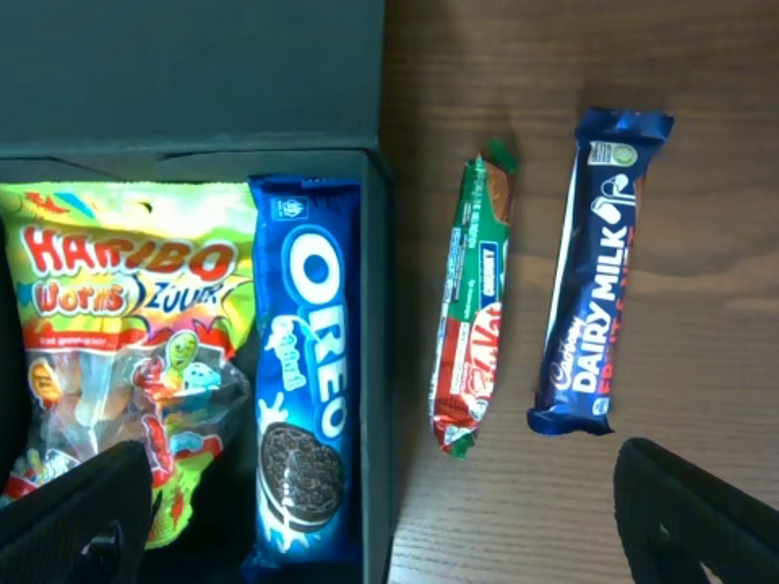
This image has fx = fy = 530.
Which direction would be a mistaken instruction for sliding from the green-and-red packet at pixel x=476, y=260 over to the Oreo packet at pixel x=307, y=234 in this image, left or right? Right.
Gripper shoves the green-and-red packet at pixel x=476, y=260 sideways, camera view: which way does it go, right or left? Right.
